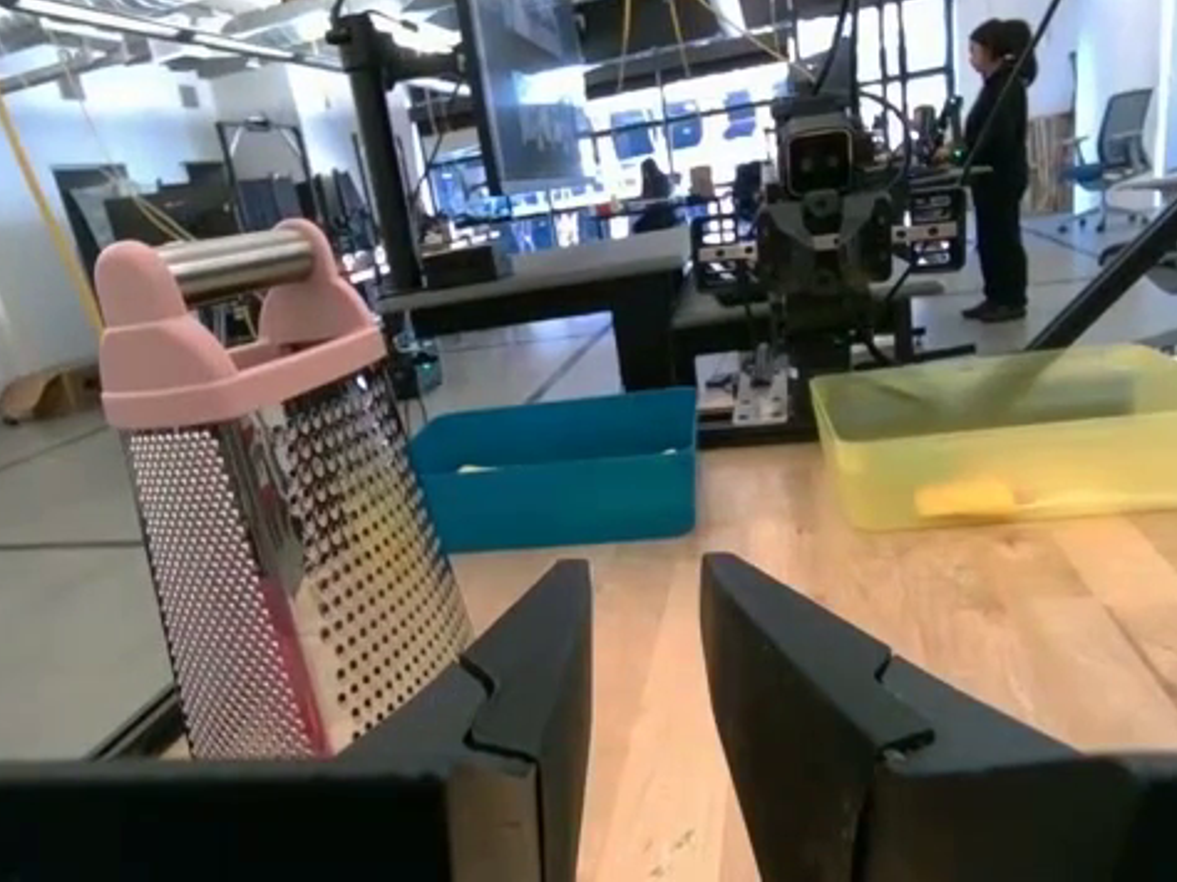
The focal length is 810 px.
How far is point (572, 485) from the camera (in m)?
0.603
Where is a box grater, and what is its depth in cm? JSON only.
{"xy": [304, 585], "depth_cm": 33.5}
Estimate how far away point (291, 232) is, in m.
0.380
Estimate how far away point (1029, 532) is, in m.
0.510
